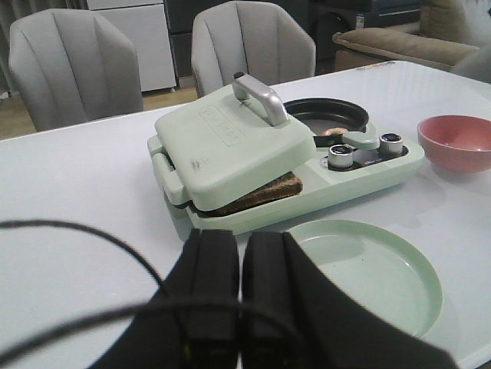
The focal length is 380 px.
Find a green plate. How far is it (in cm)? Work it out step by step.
Pixel: (360, 277)
Edges: (310, 221), (440, 312)
Span in pixels = sqrt((440 - 310)**2 + (312 - 221)**2) = 159 px
Actual span ~ 16.9 cm
Distance from the camera = focal length * actual span / span in pixels = 380 * 16.9 / 159 = 40.4 cm
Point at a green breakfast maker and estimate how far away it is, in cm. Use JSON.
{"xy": [291, 166], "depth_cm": 44.2}
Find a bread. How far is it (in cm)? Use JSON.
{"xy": [260, 194], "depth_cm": 44.4}
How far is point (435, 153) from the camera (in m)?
0.571
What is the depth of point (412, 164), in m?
0.522
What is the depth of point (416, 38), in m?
1.564
